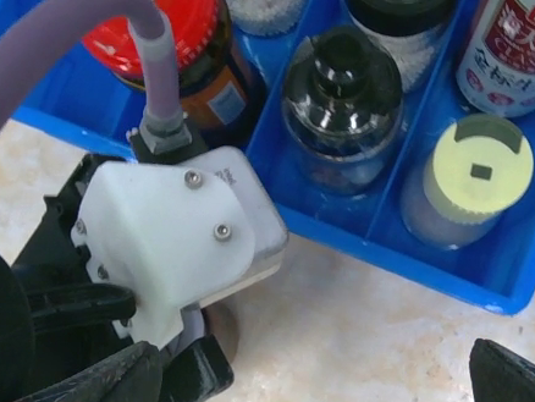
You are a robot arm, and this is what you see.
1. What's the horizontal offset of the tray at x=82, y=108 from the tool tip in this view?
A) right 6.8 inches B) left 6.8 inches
B) left 6.8 inches
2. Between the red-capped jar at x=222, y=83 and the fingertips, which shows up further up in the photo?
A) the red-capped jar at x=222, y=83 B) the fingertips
A) the red-capped jar at x=222, y=83
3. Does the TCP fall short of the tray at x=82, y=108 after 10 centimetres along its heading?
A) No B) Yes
B) Yes
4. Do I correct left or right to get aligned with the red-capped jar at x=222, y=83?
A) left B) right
A) left
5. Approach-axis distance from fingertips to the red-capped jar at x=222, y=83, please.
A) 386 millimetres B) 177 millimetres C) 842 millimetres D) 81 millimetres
B) 177 millimetres
